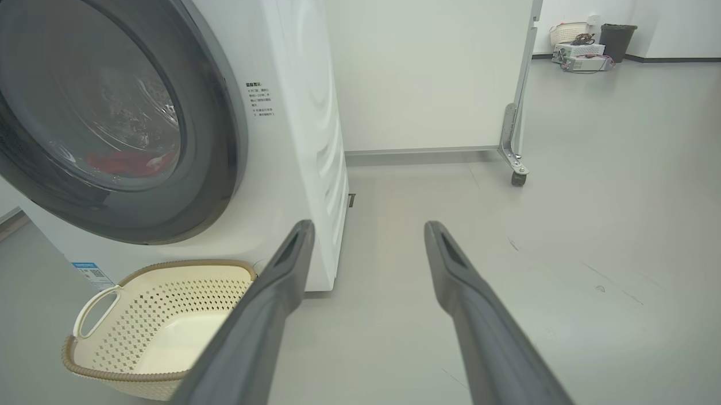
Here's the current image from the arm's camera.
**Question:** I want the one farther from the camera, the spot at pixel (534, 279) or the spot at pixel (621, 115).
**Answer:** The spot at pixel (621, 115)

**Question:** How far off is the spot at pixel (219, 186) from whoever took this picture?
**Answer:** About 42.2 cm

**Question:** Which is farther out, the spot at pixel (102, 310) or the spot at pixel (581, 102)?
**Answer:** The spot at pixel (581, 102)

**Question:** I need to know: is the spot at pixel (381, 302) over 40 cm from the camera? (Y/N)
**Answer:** Y

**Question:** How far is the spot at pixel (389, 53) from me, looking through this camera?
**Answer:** About 87.0 cm

